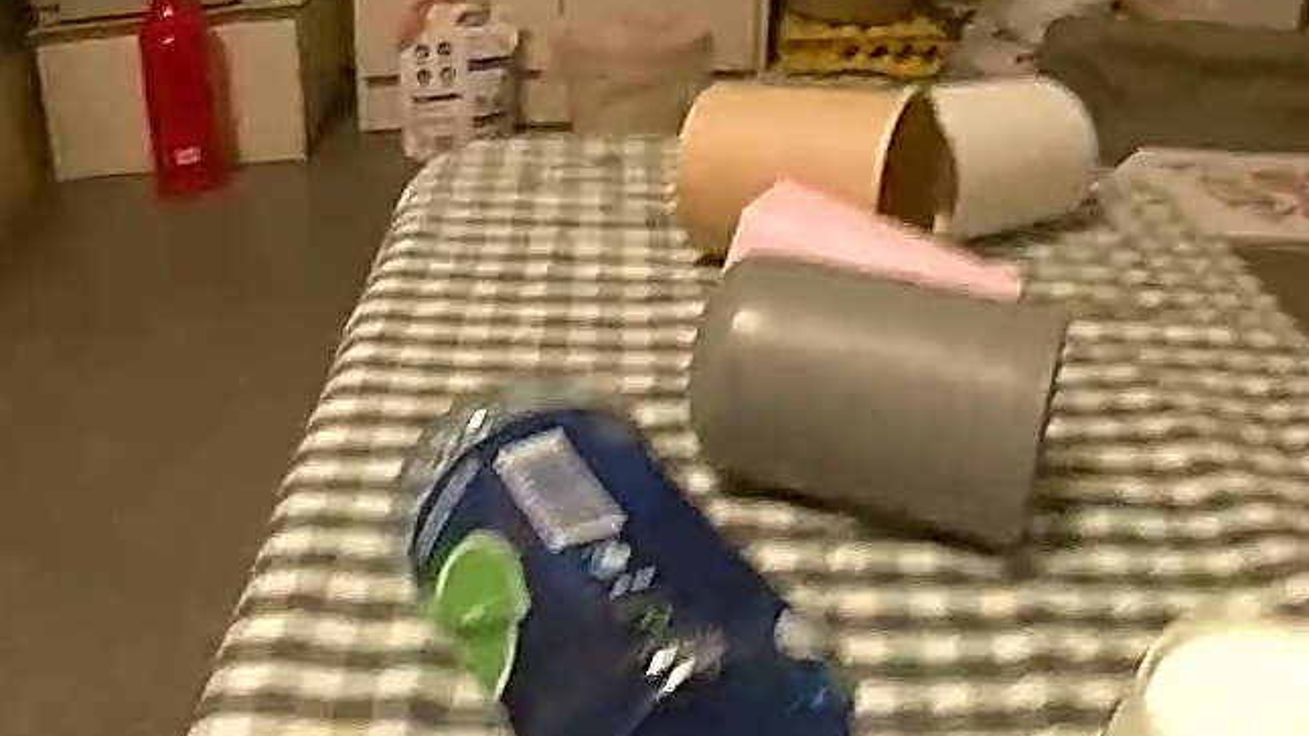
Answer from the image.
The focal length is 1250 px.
Input: Should the photographer's focus distance for the paper cup at pixel (872,146) be set farther or nearer compared with that for the blue bottle at pixel (669,696)?
Output: farther
Input: To drag a selection box from the center of the grey cup at pixel (872,394) to the center of the blue bottle at pixel (669,696) in top-origin pixel coordinates, would the y displacement be negative or positive?
Output: positive
Input: If sunlight bounced off a mirror at the grey cup at pixel (872,394) and landed on the blue bottle at pixel (669,696), which way in the frame would the reflected light travel, left or right?
Output: left
Input: If a card slides sideways across the lens and the grey cup at pixel (872,394) is still visible after the blue bottle at pixel (669,696) is hidden, which side did the card come from, left or right?
Output: left
Input: For which would a laser rangefinder at the camera measure a shorter light flight time: the paper cup at pixel (872,146) or the blue bottle at pixel (669,696)?
Output: the blue bottle
